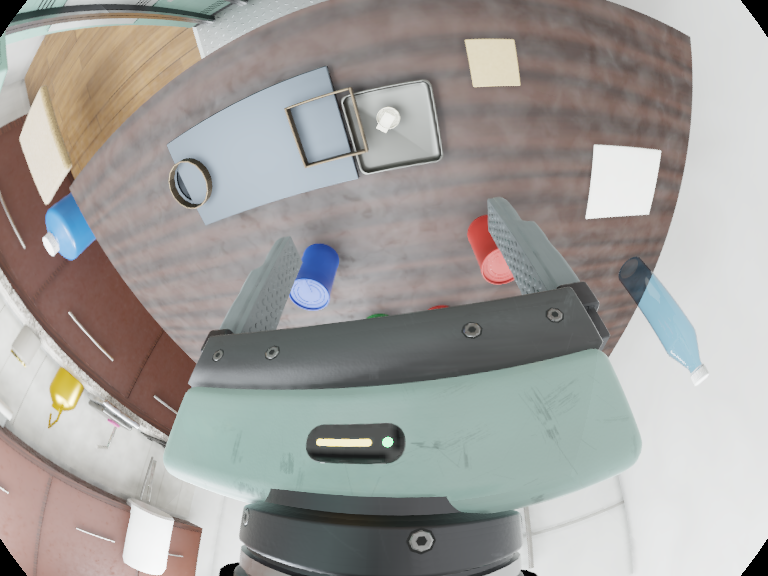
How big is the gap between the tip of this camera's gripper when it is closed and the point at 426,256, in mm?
299

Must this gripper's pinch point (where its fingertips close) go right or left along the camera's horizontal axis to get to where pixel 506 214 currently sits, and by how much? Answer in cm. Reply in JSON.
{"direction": "right", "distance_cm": 5.5}

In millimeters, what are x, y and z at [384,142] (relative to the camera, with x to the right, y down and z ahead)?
(1, -186, 320)

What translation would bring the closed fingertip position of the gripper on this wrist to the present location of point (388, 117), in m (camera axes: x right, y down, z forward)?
(0.003, -0.171, 0.136)

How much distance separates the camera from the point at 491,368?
0.168 ft

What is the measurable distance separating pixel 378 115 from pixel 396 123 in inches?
0.94

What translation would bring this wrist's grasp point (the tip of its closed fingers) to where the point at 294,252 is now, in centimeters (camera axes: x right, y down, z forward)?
(-5.5, 1.1, 0.5)

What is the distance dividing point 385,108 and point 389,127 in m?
0.025

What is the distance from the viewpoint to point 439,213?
38.9 cm

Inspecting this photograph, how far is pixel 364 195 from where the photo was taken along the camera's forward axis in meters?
0.374

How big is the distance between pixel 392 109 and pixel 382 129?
0.028 meters

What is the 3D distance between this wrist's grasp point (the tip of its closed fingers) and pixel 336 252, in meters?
0.302

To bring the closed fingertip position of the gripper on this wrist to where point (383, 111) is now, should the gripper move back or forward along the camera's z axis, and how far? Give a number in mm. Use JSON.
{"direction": "forward", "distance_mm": 132}

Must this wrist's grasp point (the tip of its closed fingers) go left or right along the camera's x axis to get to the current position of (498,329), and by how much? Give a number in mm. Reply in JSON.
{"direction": "right", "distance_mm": 23}

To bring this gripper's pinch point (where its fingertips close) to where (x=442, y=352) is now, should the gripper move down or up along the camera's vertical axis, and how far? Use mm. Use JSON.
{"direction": "down", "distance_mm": 46}

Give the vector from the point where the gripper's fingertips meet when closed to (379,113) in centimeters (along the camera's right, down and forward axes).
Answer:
(-0.8, -17.6, 13.5)

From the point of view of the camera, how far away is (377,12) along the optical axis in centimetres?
20.7

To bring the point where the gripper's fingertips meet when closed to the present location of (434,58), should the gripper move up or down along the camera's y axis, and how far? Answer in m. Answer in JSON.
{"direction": "up", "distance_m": 0.241}

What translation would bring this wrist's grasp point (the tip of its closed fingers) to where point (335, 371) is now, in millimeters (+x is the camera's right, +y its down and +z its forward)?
(-13, 50, -90)

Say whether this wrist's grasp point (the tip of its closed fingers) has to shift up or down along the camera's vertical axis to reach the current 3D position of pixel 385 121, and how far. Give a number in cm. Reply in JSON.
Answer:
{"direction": "up", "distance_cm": 16.7}
